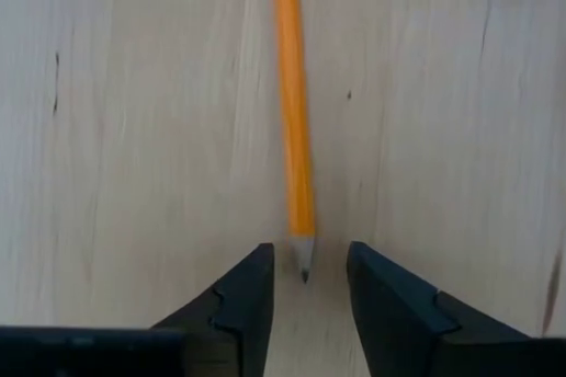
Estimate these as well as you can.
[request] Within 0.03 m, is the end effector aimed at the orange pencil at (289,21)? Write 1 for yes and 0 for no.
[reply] 0
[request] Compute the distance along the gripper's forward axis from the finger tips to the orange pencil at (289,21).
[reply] Roughly 2.3 cm.
